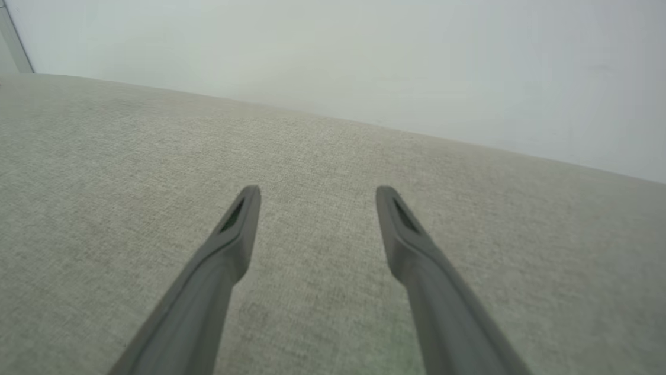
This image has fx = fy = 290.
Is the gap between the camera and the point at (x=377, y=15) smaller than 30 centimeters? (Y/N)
N
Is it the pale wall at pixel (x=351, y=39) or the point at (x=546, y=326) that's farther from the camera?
the pale wall at pixel (x=351, y=39)
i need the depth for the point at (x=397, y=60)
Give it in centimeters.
about 43.2 centimeters
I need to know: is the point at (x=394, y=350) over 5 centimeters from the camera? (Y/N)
Y
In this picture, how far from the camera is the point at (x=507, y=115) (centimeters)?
about 43.1 centimeters
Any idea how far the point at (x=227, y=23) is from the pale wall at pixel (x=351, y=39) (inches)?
about 8.7 inches
